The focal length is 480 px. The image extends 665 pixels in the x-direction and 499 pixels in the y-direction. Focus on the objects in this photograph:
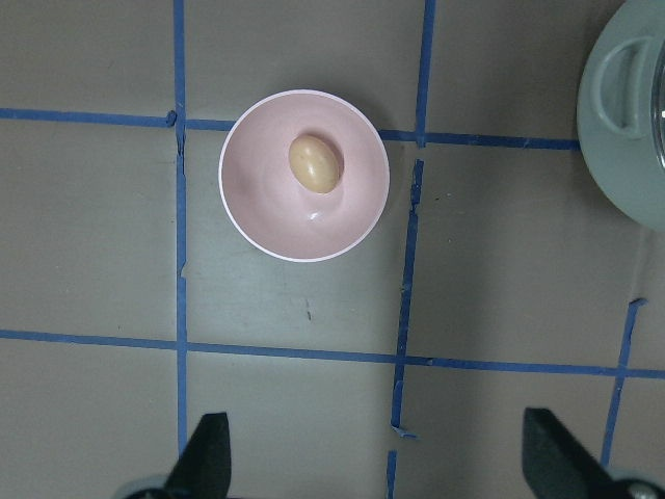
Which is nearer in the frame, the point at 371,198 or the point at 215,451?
the point at 215,451

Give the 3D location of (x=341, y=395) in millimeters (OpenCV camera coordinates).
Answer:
(5, 164, 537)

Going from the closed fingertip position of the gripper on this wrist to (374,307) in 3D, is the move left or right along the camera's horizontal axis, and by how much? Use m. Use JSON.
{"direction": "right", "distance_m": 0.028}

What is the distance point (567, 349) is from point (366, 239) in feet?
0.818

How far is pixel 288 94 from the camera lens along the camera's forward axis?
40.3 cm

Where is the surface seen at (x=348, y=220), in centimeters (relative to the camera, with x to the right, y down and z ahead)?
(1.1, -2.7, 46.5)

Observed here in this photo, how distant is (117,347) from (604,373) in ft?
1.754

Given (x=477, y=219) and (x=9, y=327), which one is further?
(x=9, y=327)

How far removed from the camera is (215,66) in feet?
1.528

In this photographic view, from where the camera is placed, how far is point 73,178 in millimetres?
492

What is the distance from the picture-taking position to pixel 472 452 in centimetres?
54.8

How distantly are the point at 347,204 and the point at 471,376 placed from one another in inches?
9.29

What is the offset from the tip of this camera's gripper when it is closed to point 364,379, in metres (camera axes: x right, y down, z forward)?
(0.018, 0.087, 0.371)

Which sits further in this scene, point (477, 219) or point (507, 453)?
point (507, 453)

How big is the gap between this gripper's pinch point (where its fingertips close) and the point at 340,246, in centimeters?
28.9

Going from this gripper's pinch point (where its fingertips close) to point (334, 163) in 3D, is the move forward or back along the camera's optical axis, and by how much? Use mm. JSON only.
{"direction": "forward", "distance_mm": 286}

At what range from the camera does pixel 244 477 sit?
0.563m

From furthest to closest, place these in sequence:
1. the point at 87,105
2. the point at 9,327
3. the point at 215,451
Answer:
1. the point at 9,327
2. the point at 87,105
3. the point at 215,451

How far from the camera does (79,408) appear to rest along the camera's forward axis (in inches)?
21.63

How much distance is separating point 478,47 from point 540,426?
40.9cm

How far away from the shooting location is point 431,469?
1.817 feet

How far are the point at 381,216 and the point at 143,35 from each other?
0.952 ft

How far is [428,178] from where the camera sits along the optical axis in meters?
0.483

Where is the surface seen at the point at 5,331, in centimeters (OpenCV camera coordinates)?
(-36.8, 9.2, 53.1)

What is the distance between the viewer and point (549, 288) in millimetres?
504

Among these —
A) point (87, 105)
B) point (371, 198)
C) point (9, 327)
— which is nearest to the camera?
point (371, 198)

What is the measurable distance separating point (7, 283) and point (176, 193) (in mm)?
215
